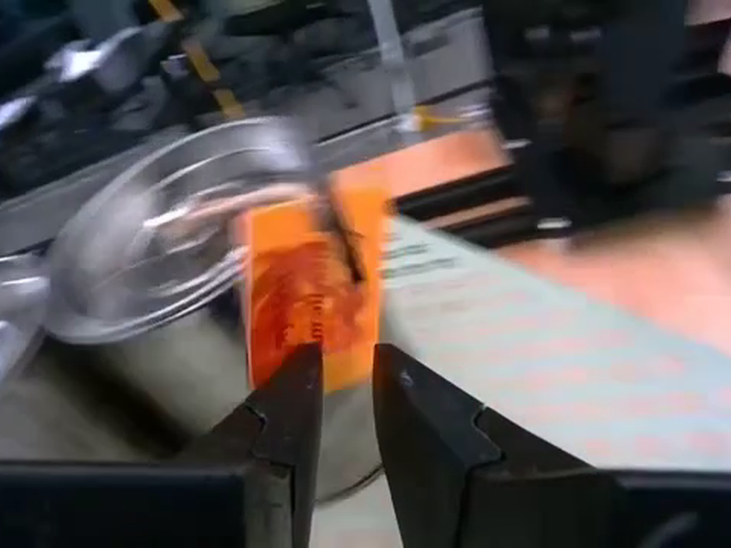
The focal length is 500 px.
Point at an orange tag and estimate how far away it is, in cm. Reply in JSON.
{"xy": [309, 306], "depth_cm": 10.6}
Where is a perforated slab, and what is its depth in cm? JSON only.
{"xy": [631, 395], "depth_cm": 13.2}
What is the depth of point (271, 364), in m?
0.108
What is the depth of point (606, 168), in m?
0.327
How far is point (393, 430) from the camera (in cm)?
8.7
